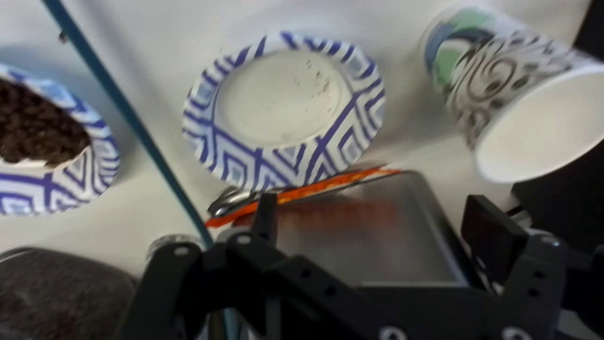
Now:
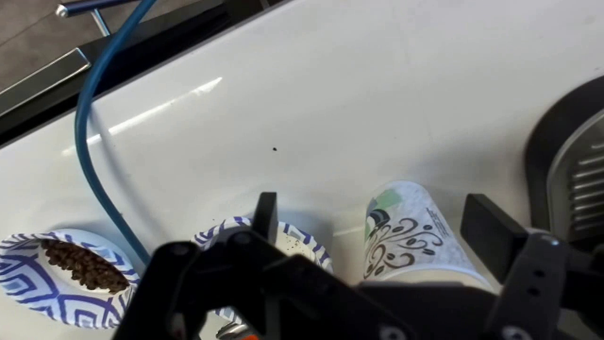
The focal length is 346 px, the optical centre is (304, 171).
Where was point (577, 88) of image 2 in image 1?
out of view
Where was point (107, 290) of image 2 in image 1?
[43, 162]
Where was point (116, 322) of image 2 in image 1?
[70, 203]
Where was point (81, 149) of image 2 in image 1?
out of view
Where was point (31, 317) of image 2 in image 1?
out of view
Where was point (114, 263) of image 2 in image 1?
[71, 110]
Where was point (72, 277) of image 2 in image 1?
out of view
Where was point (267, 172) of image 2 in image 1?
out of view
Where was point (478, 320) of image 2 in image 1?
on the gripper
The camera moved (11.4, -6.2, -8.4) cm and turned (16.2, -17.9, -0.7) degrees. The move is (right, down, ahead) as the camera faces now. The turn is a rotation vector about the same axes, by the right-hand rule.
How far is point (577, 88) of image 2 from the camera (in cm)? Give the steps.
Same point in image 1: out of view, so can't triangulate
Depth: about 26.2 cm
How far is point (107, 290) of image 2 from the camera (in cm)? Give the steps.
Same point in image 1: (43, 162)
Lens distortion: small
Without the rotation = (43, 162) rotated by (-16.2, 17.9, 0.7) degrees = (179, 254)
Disparity in x = 179 - 107 = 72 px
Pixels from centre = 179 - 304 = -125 px
Depth = (focal length * move right - pixels from centre * move ahead) / disparity = (346 * 11.4 - (-125) * (-8.4)) / 72 = (3944.4 - 1050) / 72 = 2894.4 / 72 = 40.2 cm
